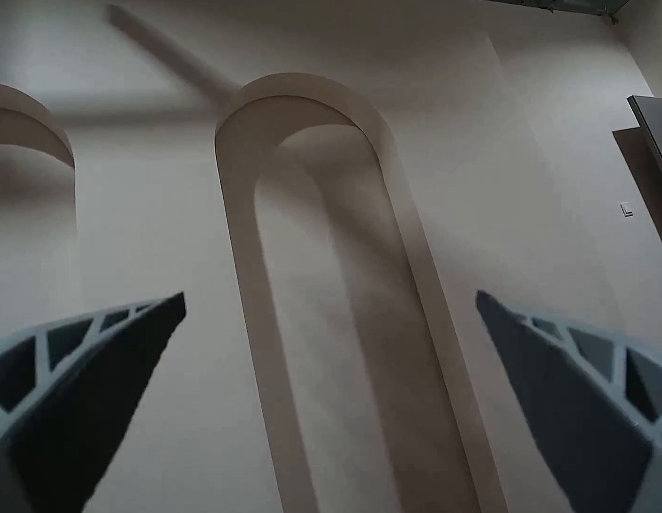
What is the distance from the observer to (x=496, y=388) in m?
1.826

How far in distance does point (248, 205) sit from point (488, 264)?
3.440 feet

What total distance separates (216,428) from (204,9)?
65.48 inches

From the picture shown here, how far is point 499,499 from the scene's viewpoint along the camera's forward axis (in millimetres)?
1738

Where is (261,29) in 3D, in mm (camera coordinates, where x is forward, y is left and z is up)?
(1921, 315, 1006)

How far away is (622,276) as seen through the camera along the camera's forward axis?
2557 mm

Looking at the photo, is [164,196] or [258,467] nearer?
[258,467]

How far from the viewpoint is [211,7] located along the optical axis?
6.095 feet

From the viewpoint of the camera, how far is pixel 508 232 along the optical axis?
207.8 cm

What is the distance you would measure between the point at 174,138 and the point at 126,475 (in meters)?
1.111

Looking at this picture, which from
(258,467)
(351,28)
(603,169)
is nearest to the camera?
(258,467)

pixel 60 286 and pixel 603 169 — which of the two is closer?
pixel 60 286

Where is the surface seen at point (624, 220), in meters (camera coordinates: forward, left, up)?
(2.717, -1.824, 0.181)

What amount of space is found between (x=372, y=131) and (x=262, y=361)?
1.136 m

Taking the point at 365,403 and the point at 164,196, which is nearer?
the point at 164,196

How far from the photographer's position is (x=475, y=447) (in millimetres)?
1827

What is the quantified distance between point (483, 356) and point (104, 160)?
1596 mm

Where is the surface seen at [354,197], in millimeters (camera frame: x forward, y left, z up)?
(2064, -106, 251)

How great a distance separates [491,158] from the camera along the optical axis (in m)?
2.184

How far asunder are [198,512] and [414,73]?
79.29 inches

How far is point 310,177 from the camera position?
201.5 centimetres

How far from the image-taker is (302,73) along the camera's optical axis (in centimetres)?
193.0

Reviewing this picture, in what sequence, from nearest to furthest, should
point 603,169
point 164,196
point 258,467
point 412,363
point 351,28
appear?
point 258,467, point 164,196, point 412,363, point 351,28, point 603,169
